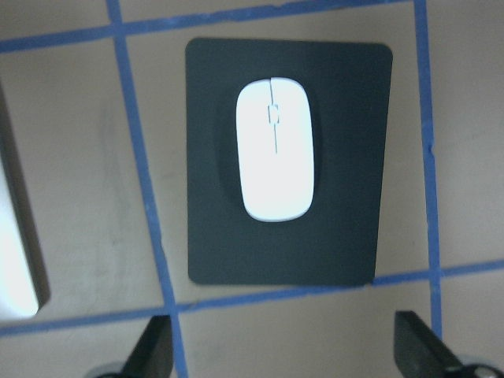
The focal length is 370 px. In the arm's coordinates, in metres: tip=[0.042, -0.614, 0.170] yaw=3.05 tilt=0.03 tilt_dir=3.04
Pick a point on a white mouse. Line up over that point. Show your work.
White mouse: pixel (273, 118)
Going straight down, the gripper lands at: (261, 231)
Gap right in the image ≈ 0.012 m
Gap up in the image ≈ 0.099 m
Image right, in the arm's axes = (cos(yaw), sin(yaw)) = (cos(3.05), sin(3.05)) = (-0.996, 0.091)
Image up, in the arm's axes = (-sin(yaw), cos(yaw)) = (-0.091, -0.996)
Move = gap right × image right + gap up × image up = 0.012 × (-0.996, 0.091) + 0.099 × (-0.091, -0.996) = (-0.021, -0.098) m
Goal = tip + move = (0.042, -0.614) + (-0.021, -0.098) = (0.021, -0.712) m
Length of the move = √((-0.021)² + (-0.098)²) = 0.100 m
Lined up to begin with (within 0.02 m)? 0.100 ≥ 0.02, so no
